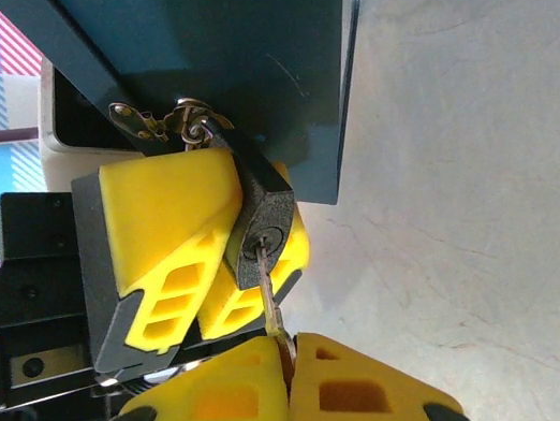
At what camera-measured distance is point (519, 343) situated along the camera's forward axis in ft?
0.502

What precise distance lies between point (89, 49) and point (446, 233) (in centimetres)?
15.3

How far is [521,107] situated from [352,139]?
0.360 ft

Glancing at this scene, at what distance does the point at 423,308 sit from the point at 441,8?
135mm

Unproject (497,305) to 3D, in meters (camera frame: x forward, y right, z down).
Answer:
(0.161, 0.083, 0.036)

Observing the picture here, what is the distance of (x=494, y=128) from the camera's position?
6.23 inches

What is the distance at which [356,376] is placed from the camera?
7.2 cm

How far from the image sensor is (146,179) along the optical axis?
0.333 ft

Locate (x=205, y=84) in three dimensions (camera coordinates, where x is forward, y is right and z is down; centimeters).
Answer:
(10.8, -1.9, -3.3)

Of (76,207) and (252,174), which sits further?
(76,207)

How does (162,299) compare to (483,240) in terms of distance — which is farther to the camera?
(483,240)

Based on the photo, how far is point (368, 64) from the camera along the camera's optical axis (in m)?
0.230

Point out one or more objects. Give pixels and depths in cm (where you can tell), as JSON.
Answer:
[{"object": "small latch", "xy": [150, 121], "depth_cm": 12.3}, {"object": "blue tin", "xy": [210, 37]}, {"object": "key", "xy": [271, 304]}, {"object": "padlock", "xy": [262, 209], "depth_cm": 9.6}]

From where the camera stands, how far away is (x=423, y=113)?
0.193 m

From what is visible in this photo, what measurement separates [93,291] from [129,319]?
1.7 cm

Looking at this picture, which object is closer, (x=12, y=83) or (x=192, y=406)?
(x=192, y=406)

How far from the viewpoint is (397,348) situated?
218 millimetres

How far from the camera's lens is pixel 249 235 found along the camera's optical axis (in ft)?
0.329
